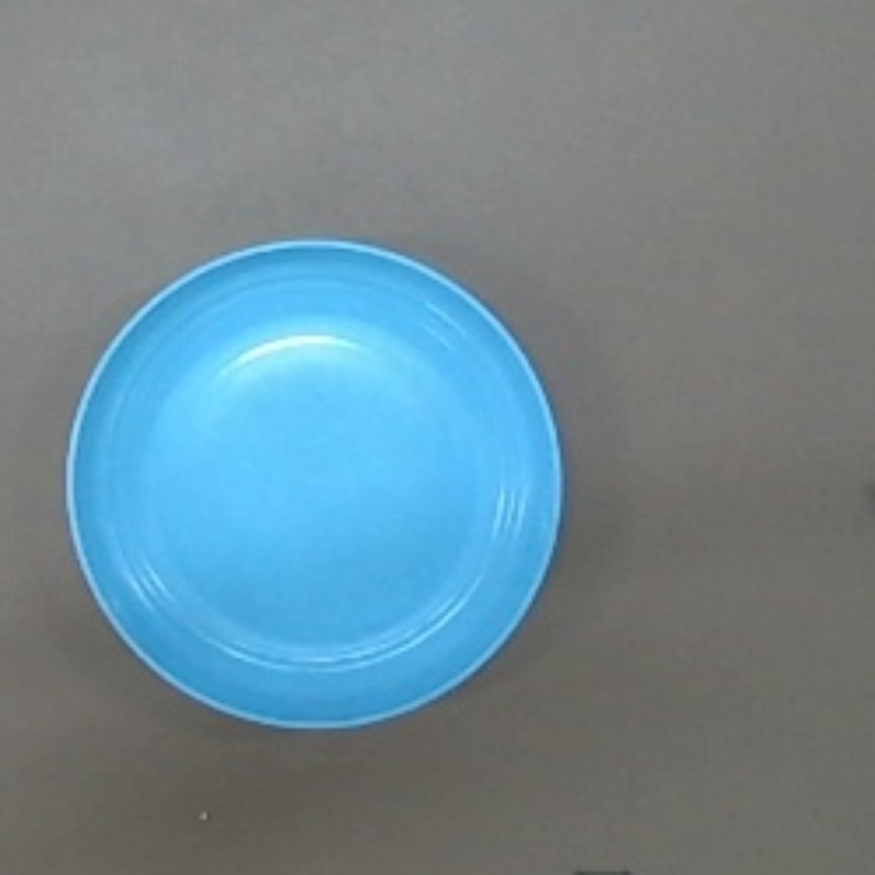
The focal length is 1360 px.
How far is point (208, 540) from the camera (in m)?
0.56
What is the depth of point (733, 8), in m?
0.55
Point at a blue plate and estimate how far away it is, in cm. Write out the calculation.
Location: (313, 449)
Endpoints: (142, 312), (486, 656)
Apparent size = √((486 - 142)² + (656 - 312)²) = 486 px
Physical size ≈ 19.5 cm
Depth = focal length × physical size / apparent size = 1360 × 19.5 / 486 = 54.6 cm
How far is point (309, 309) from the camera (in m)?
0.55
